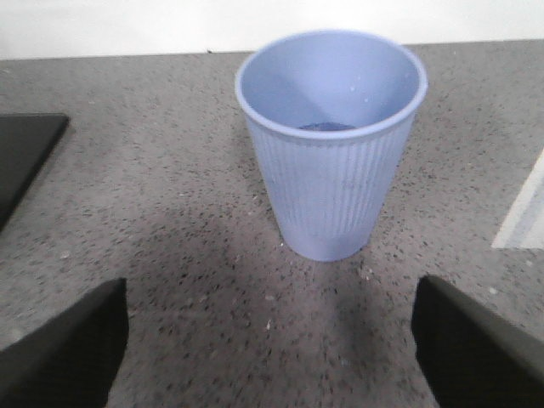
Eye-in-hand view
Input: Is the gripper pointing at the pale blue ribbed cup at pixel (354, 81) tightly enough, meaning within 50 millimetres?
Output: No
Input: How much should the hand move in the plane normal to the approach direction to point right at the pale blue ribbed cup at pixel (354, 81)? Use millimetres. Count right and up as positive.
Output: (39, 52)
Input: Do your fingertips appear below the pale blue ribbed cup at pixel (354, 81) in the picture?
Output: Yes
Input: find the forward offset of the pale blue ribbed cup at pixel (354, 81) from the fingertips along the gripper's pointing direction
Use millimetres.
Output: 109
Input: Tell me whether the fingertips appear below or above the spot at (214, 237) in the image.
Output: Below
